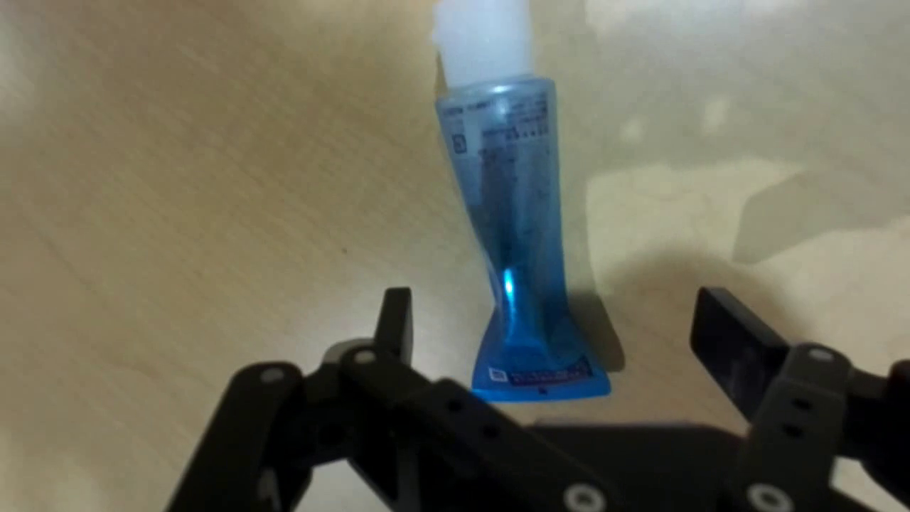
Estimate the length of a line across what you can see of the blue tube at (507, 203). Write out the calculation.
Physical span ≈ 11.6 cm
Edges: (486, 83), (543, 400)
Span in the image = sqrt((543 - 486)^2 + (400 - 83)^2) = 322 px
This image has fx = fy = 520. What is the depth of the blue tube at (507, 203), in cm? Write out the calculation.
Distance from the camera = focal length * physical span / span in the image = 520 * 11.6 / 322 = 18.7 cm
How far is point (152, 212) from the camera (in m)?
0.250
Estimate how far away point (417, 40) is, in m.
0.201
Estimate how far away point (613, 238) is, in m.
0.200
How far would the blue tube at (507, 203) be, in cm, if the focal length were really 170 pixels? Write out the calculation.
Distance from the camera = focal length * physical span / span in the image = 170 * 11.6 / 322 = 6.1 cm
